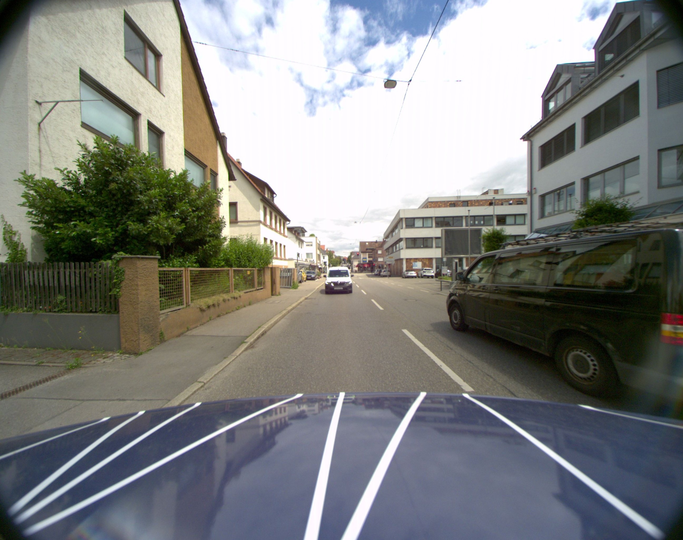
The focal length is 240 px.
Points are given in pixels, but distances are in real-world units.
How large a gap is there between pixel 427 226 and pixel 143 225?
142ft

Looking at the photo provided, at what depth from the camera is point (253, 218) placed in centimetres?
2006

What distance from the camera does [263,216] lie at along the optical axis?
20.8m

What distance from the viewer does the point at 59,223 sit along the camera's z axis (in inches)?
188

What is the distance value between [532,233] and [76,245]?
21.8 m

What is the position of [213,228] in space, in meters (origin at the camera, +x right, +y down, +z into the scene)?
(-4.21, -1.44, 7.81)

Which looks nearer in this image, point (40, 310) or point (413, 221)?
point (40, 310)

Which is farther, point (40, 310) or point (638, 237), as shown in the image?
point (40, 310)

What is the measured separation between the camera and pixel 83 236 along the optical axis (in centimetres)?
449

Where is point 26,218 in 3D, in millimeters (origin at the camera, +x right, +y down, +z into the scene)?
(-6727, -1151, 5106)

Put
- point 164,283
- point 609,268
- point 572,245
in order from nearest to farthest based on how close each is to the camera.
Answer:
1. point 609,268
2. point 572,245
3. point 164,283

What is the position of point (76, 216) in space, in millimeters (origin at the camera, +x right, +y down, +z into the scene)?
(-5437, -1142, 4894)

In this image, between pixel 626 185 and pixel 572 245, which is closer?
pixel 572 245

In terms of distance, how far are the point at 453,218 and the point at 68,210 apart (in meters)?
46.2

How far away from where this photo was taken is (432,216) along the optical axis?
1663 inches

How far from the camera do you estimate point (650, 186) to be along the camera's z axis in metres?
9.83

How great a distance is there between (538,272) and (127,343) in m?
7.08

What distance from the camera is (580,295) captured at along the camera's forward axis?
9.49ft

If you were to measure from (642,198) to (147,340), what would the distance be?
58.2ft

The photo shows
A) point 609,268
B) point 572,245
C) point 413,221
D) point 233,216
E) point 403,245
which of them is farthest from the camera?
point 413,221

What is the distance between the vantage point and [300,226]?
69.4 meters

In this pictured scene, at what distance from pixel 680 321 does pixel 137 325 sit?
689 centimetres

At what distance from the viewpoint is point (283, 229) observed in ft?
92.1
